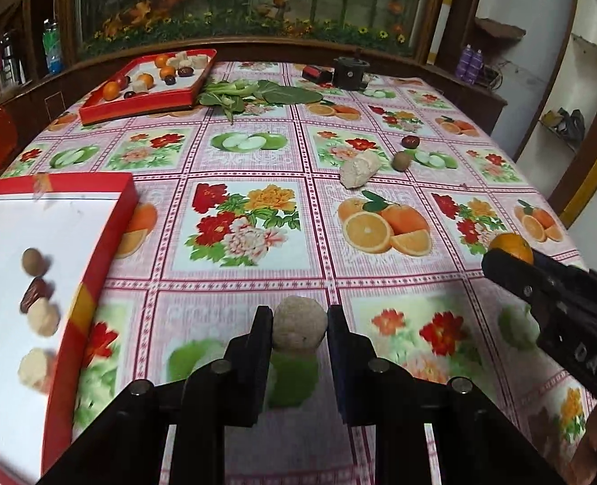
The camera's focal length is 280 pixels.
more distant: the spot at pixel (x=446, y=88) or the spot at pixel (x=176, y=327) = spot at pixel (x=446, y=88)
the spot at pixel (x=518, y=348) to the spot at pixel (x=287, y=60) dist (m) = 1.278
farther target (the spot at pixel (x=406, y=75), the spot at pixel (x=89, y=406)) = spot at pixel (x=406, y=75)
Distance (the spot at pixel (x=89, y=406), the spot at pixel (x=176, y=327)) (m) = 0.081
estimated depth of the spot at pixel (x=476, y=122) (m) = 1.256
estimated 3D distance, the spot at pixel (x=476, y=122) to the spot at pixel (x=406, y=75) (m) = 0.523
